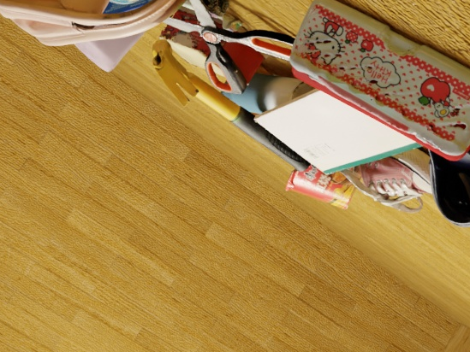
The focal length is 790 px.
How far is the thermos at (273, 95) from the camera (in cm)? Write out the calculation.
Edge pixels: (223, 93), (313, 88)
Physical size across the view ≈ 13.8 cm
Size in pixels = √((313 - 223)² + (93 - 88)²) = 90 px
Depth = focal length · physical size / size in pixels = 790 · 13.8 / 90 = 121.1 cm
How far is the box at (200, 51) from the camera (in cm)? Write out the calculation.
Edge pixels: (174, 13), (251, 80)
Physical size across the view ≈ 15.4 cm
Size in pixels = √((251 - 174)² + (80 - 13)²) = 102 px
Depth = focal length · physical size / size in pixels = 790 · 15.4 / 102 = 119.3 cm
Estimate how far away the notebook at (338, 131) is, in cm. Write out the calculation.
Edge pixels: (255, 117), (419, 147)
Physical size across the view ≈ 22.7 cm
Size in pixels = √((419 - 255)² + (147 - 117)²) = 167 px
Depth = focal length · physical size / size in pixels = 790 · 22.7 / 167 = 107.4 cm
